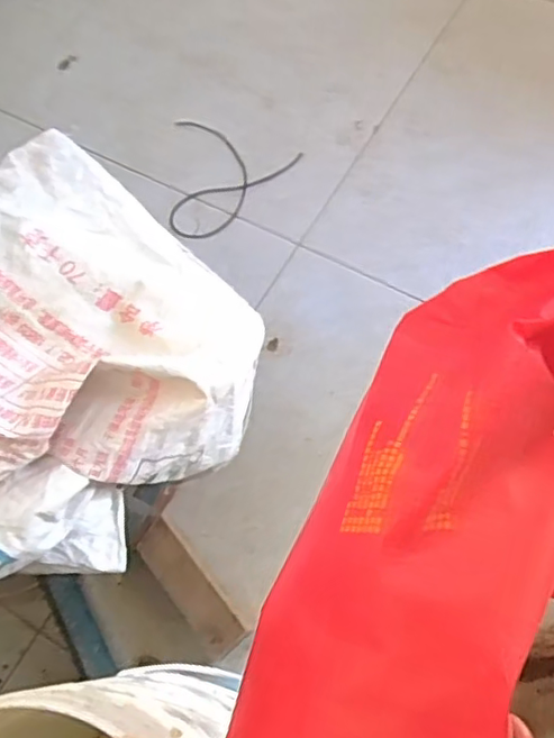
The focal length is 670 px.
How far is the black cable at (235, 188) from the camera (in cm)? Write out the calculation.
Edge pixels: (171, 232), (302, 154)
Real span ~ 32.2 cm
Span in the image = sqrt((302 - 171)**2 + (232 - 154)**2) = 152 px
Distance = focal length * real span / span in the image = 670 * 32.2 / 152 = 141.9 cm
